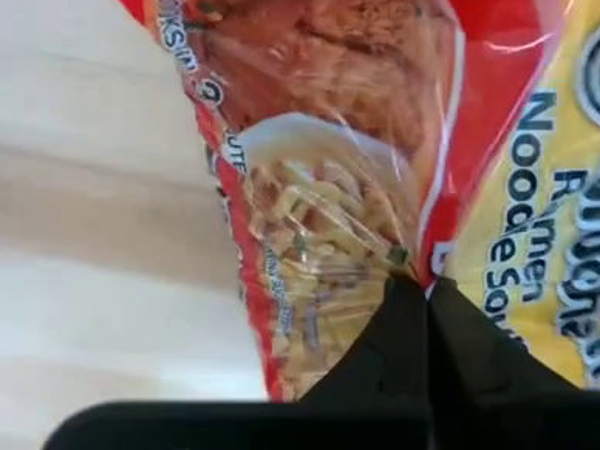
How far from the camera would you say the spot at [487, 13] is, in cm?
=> Approx. 8.7 cm
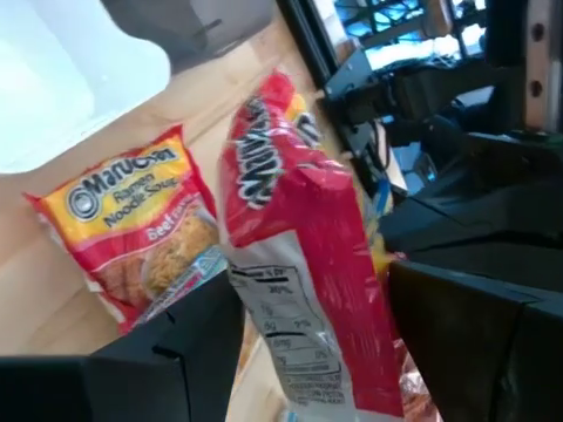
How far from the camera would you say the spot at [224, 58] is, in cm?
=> Approx. 42.1 cm
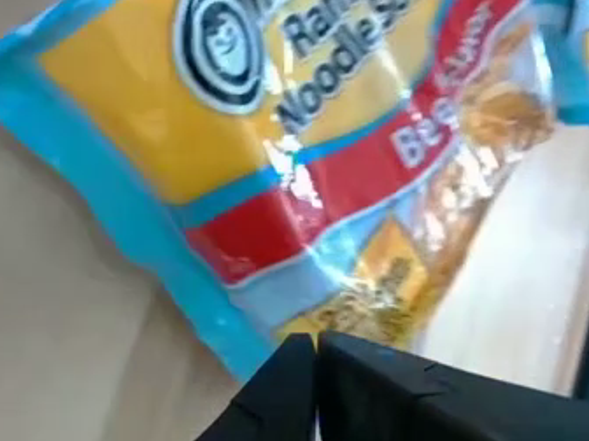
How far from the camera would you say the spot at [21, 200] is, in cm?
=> Approx. 10.8 cm
